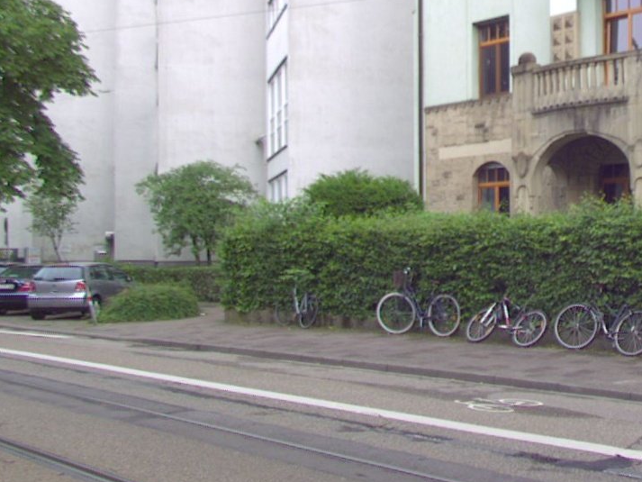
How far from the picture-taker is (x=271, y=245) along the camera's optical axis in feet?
64.2

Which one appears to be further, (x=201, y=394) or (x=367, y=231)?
(x=367, y=231)

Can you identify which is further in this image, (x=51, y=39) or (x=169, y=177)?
(x=51, y=39)

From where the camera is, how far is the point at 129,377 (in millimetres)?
12282

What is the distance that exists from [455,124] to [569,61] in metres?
4.37

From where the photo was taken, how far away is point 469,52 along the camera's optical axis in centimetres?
2318

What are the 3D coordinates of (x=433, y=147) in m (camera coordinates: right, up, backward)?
(3.05, 2.46, -24.21)

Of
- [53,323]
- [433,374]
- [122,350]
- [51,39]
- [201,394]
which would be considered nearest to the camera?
[201,394]

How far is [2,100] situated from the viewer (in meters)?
32.0

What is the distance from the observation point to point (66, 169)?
3315cm

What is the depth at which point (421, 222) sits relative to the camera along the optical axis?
16.3 m

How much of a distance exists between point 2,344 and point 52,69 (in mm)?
15466

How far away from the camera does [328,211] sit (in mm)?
19582

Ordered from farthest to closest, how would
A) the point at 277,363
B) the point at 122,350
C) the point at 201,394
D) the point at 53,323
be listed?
the point at 53,323, the point at 122,350, the point at 277,363, the point at 201,394

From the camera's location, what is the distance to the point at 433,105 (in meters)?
24.2

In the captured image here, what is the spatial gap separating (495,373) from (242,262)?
9.96 metres

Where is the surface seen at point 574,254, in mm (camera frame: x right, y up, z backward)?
(3786, -202, -13051)

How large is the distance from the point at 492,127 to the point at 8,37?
52.9ft

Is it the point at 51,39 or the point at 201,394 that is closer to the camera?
the point at 201,394

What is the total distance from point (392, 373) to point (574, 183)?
931 cm

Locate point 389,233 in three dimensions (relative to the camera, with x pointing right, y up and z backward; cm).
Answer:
(127, 13, -1650)

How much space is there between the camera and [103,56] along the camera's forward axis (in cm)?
4881

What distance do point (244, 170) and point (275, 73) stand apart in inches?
194
